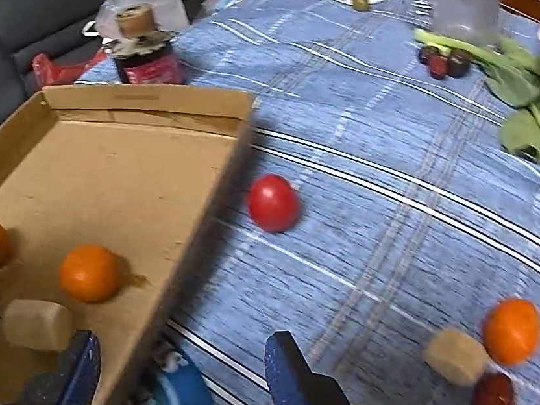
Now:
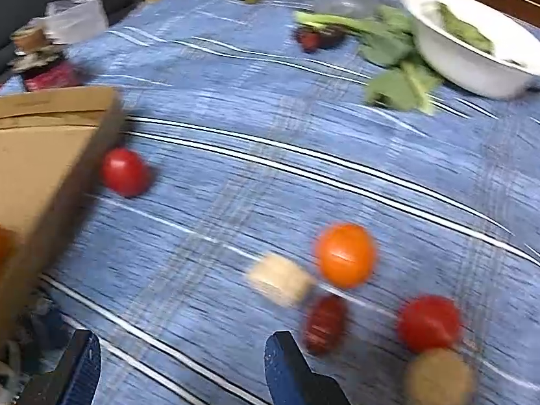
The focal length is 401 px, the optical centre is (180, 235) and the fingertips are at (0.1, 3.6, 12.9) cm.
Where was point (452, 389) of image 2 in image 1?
out of view
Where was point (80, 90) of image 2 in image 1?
[201, 89]
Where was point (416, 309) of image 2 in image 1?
out of view
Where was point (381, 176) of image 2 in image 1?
[533, 240]
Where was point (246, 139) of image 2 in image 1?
[396, 176]
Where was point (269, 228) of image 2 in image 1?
[432, 289]
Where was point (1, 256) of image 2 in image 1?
[110, 288]
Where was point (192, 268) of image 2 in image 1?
[355, 330]
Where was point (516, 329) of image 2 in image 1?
out of view
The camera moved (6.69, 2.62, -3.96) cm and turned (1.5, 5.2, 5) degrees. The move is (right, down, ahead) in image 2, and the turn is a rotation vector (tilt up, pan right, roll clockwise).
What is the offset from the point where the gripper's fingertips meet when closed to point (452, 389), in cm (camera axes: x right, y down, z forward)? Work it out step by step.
Same point in image 1: out of view, so can't triangulate
Estimated depth ≈ 13.0 cm
Right of the camera ≈ 11.4 cm
Down from the camera ≈ 6.4 cm
From the fingertips = (right, down, depth) − fingertips = (11.4, 6.4, 13.0) − (0.1, 3.6, 12.9) = (11.3, 2.8, 0.1) cm
If I closed now, would that point be between the fingertips? no
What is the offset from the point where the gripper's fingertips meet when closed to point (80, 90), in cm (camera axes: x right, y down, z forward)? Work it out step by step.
Same point in image 1: (201, 89)
Lens distortion: too large to triangulate
Estimated depth ≈ 31.7 cm
Right of the camera ≈ -8.5 cm
Down from the camera ≈ -12.3 cm
From the fingertips = (right, down, depth) − fingertips = (-8.5, -12.3, 31.7) − (0.1, 3.6, 12.9) = (-8.6, -15.9, 18.8) cm
If I closed now, would that point be between the fingertips? no
